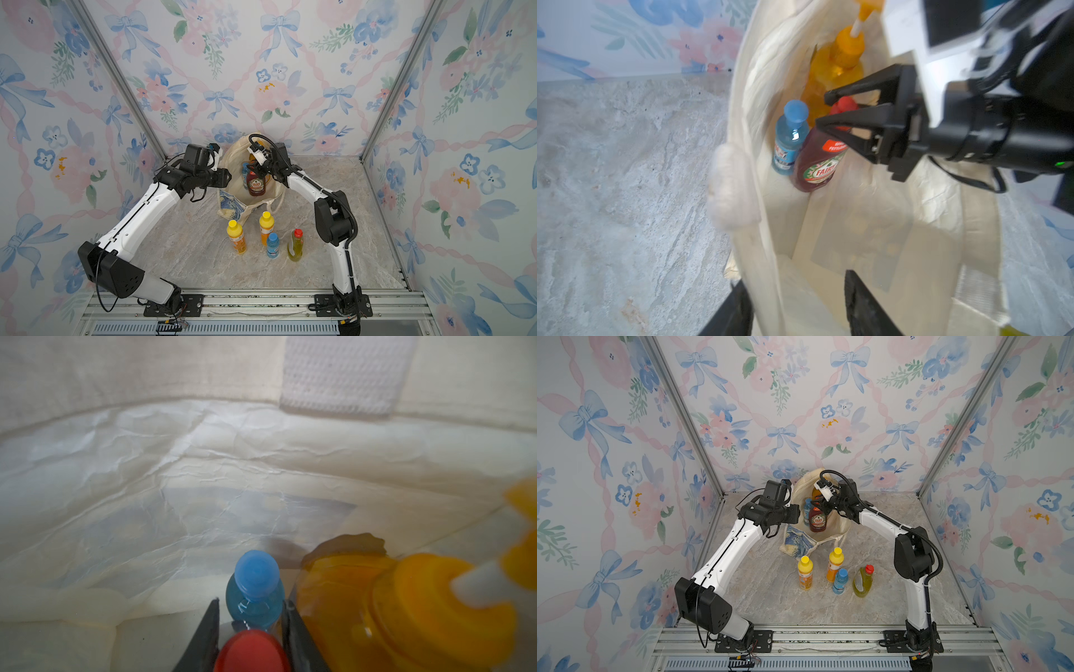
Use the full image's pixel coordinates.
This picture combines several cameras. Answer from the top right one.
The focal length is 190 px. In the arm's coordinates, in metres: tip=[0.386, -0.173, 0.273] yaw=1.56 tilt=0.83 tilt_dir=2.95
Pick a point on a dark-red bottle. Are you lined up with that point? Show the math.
Dark-red bottle: pixel (820, 167)
Where the gripper would land if lowered straight down: (772, 252)
Gap right in the image: about 0.054 m
Gap up in the image: about 0.110 m
Image right, in the arm's axes = (cos(yaw), sin(yaw)) = (cos(1.56), sin(1.56)) = (0.011, 1.000)
Image up, in the arm's axes = (-sin(yaw), cos(yaw)) = (-1.000, 0.011)
Move = gap right * image right + gap up * image up = 0.054 * (0.011, 1.000) + 0.110 * (-1.000, 0.011) = (-0.109, 0.055) m
New position = tip + move = (0.386, -0.173) + (-0.109, 0.055) = (0.277, -0.118) m
Length of the move = sqrt((-0.109)^2 + 0.055^2) = 0.122 m
Lined up (within 0.02 m)? 0.122 >= 0.02, so no
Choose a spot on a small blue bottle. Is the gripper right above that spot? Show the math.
Small blue bottle: pixel (787, 139)
Where the gripper would land if lowered straight down: (772, 252)
Gap right in the image: about 0.005 m
Gap up in the image: about 0.143 m
Image right, in the arm's axes = (cos(yaw), sin(yaw)) = (cos(1.56), sin(1.56)) = (0.011, 1.000)
Image up, in the arm's axes = (-sin(yaw), cos(yaw)) = (-1.000, 0.011)
Move = gap right * image right + gap up * image up = 0.005 * (0.011, 1.000) + 0.143 * (-1.000, 0.011) = (-0.143, 0.007) m
New position = tip + move = (0.386, -0.173) + (-0.143, 0.007) = (0.243, -0.166) m
Length of the move = sqrt((-0.143)^2 + 0.007^2) = 0.143 m
Lined up (within 0.02 m)? 0.143 >= 0.02, so no
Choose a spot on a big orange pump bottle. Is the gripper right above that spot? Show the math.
Big orange pump bottle: pixel (833, 68)
Where the gripper would land if lowered straight down: (772, 252)
Gap right in the image: about 0.052 m
Gap up in the image: about 0.205 m
Image right, in the arm's axes = (cos(yaw), sin(yaw)) = (cos(1.56), sin(1.56)) = (0.011, 1.000)
Image up, in the arm's axes = (-sin(yaw), cos(yaw)) = (-1.000, 0.011)
Move = gap right * image right + gap up * image up = 0.052 * (0.011, 1.000) + 0.205 * (-1.000, 0.011) = (-0.204, 0.054) m
New position = tip + move = (0.386, -0.173) + (-0.204, 0.054) = (0.182, -0.119) m
Length of the move = sqrt((-0.204)^2 + 0.054^2) = 0.211 m
Lined up (within 0.02 m)? 0.211 >= 0.02, so no
